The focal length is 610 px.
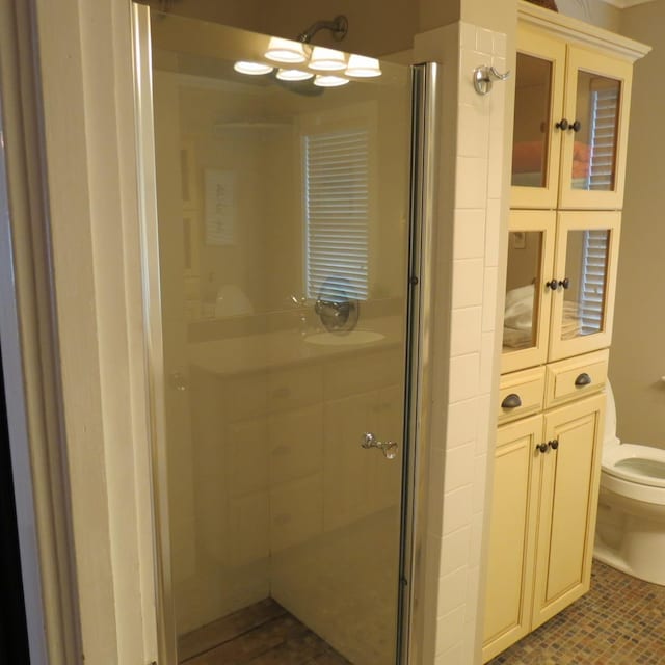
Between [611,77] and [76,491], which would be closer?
[76,491]

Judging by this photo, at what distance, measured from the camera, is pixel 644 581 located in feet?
8.25

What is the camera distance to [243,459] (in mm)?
2051

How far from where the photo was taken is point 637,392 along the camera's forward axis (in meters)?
2.94

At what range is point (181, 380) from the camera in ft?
5.92

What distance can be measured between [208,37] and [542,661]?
211 cm

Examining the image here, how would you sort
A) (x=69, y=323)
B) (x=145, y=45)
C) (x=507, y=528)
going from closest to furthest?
(x=69, y=323) → (x=145, y=45) → (x=507, y=528)

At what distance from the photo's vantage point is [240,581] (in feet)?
6.97

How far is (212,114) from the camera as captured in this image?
173 cm

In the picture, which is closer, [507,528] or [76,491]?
[76,491]

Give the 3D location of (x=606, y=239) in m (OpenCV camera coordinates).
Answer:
(0.96, -0.33, 2.15)

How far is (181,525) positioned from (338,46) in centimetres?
150

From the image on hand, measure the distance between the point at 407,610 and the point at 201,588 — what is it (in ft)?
2.38

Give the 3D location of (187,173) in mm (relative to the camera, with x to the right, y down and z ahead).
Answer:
(-407, -448, 1719)

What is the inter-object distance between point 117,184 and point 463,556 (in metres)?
1.46

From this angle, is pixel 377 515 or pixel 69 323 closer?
pixel 69 323

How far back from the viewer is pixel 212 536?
2.00m

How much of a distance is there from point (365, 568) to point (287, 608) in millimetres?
467

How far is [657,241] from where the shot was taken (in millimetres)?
2801

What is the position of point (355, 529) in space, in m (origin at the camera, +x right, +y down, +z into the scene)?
(0.07, 0.61, 1.89)

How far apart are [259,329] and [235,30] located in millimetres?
986

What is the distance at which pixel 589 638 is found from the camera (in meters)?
2.17

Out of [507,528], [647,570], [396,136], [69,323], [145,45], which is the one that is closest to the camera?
[69,323]
